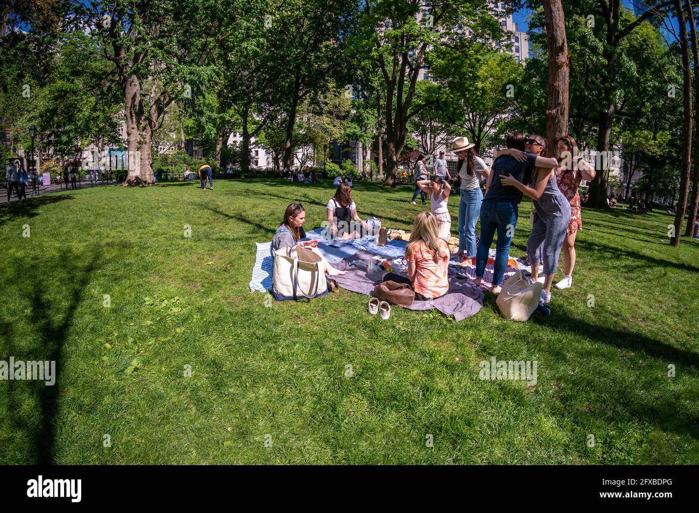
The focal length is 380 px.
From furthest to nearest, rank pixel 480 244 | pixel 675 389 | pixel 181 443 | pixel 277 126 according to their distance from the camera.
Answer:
pixel 277 126, pixel 480 244, pixel 675 389, pixel 181 443

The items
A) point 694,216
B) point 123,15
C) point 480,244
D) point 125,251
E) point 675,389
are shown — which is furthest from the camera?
point 123,15

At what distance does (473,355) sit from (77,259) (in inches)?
293

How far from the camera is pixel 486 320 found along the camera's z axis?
5.11 meters

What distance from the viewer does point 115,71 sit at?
856 inches

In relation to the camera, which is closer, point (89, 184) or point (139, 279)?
point (139, 279)

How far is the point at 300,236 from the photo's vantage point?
6.77 m

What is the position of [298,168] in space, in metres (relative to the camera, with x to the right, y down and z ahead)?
(-5.67, -9.71, 41.94)

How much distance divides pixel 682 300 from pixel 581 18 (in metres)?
22.1

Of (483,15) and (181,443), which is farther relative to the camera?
(483,15)

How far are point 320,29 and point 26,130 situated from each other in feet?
102

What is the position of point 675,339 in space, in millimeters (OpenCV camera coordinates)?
(4297, 1088, 5004)

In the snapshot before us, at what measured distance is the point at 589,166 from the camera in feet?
17.1

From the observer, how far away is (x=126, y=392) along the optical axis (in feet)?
12.2

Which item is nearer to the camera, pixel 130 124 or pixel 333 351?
pixel 333 351

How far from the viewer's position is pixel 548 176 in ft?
16.1

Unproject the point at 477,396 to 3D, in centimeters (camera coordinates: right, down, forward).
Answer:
(125, 137, 371)

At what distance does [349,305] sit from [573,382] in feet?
9.34

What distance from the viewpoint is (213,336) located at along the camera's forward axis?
4.64 meters

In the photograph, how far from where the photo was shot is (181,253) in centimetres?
775

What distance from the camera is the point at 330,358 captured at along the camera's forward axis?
167 inches

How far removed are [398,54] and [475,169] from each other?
1874cm

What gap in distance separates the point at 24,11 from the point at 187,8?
27.9 ft
